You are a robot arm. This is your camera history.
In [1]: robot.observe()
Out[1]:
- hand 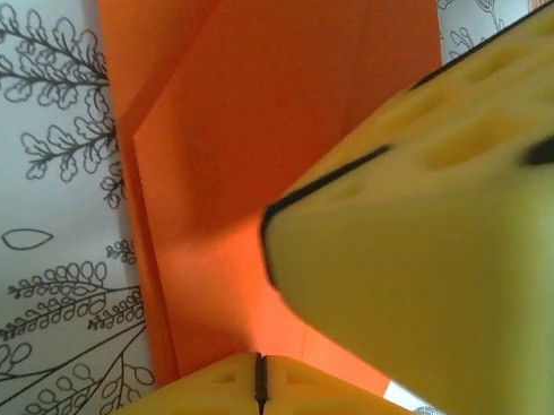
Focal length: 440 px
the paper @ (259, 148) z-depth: 91 millimeters
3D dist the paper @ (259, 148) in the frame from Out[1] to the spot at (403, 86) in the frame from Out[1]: 52 millimeters
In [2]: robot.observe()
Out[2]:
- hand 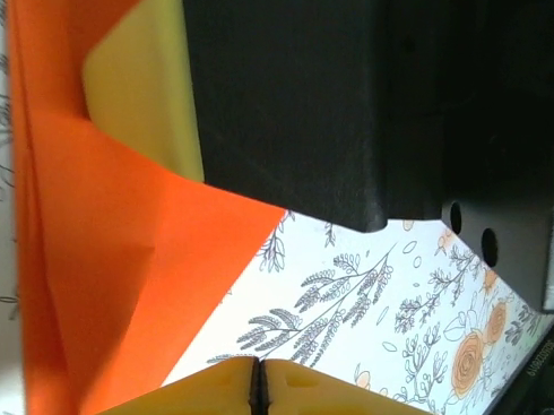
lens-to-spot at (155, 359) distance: 122 millimeters
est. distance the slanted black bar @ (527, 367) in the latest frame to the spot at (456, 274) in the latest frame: 159 millimeters
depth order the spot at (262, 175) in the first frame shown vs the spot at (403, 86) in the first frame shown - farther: The spot at (403, 86) in the first frame shown
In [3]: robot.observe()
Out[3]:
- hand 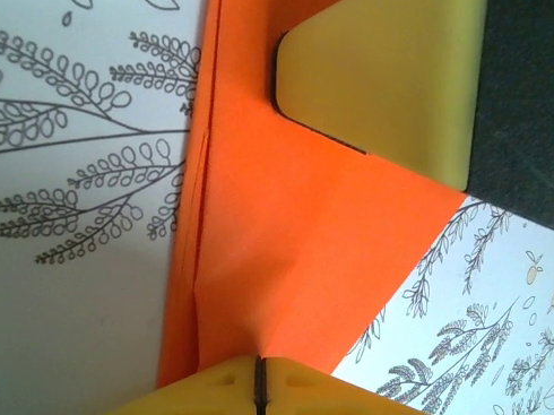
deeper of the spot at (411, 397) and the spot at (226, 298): The spot at (411, 397)
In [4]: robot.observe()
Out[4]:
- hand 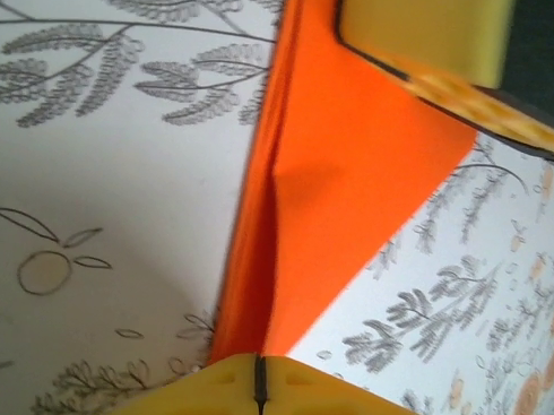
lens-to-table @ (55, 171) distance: 72 millimeters
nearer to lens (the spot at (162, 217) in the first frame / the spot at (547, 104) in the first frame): The spot at (547, 104) in the first frame
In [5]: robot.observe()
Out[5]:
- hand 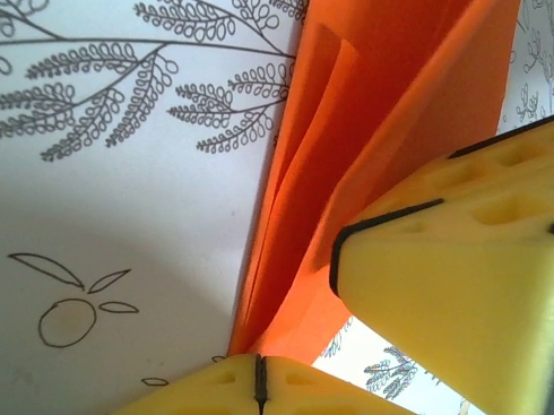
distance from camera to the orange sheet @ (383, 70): 109 millimeters
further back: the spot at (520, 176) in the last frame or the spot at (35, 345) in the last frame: The spot at (520, 176) in the last frame
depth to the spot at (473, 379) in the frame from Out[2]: 276 millimeters
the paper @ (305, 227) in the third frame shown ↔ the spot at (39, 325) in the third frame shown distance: 57 millimeters
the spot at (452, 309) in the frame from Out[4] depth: 181 millimeters
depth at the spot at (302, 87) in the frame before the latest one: 104 millimeters
